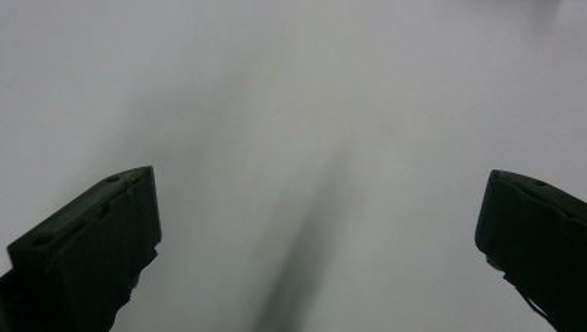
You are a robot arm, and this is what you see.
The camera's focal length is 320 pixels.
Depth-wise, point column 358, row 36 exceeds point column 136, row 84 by 0.03 m.
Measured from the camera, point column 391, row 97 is 0.20 m away.
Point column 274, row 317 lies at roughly 0.15 m from the camera.
